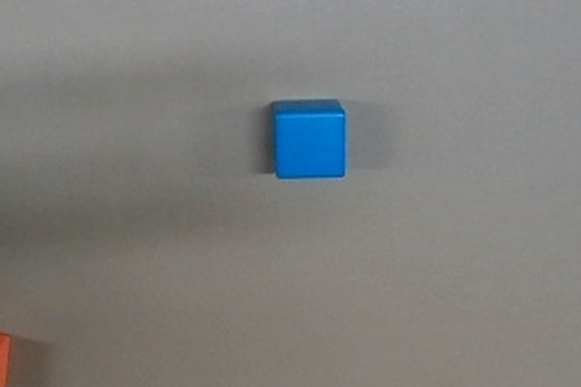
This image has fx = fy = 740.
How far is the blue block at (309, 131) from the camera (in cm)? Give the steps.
True size ~ 5.5 cm
Edges: (309, 101), (309, 178)
Size in pixels = 178 - 101 = 77 px
Distance from the camera = focal length * true size / size in pixels = 740 * 5.5 / 77 = 52.9 cm
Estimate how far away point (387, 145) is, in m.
0.570
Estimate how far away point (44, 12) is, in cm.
54.5
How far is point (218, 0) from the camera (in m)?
0.543
